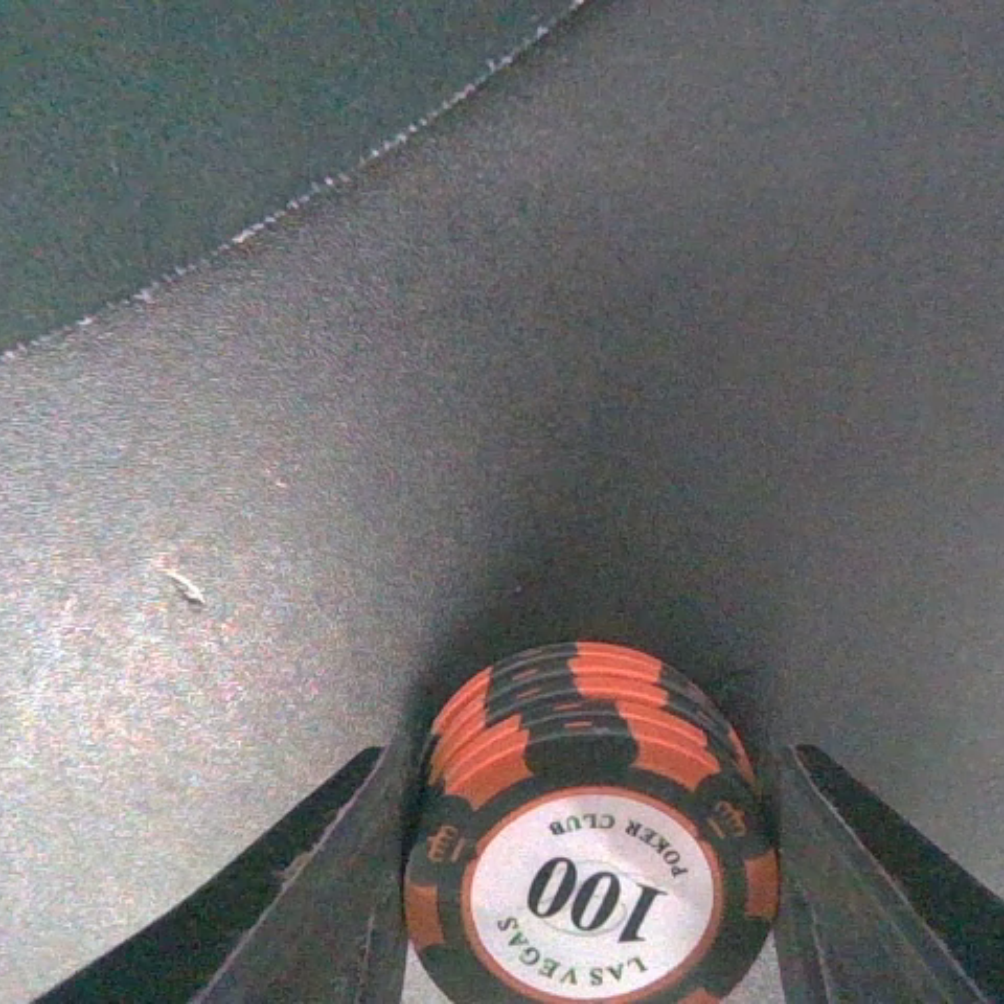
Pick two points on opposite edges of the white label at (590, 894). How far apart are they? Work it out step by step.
Actual size ≈ 2.6 cm
Endpoints: (467, 894), (718, 894)
Apparent size = 718 - 467 = 251 px
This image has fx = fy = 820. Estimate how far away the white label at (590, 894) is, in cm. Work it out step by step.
Depth = focal length × actual size / apparent size = 820 × 2.6 / 251 = 8.5 cm
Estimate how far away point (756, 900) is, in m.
0.09
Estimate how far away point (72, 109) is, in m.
0.08
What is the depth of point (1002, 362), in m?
0.09
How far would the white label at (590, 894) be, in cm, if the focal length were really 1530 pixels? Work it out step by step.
Depth = focal length × actual size / apparent size = 1530 × 2.6 / 251 = 15.8 cm
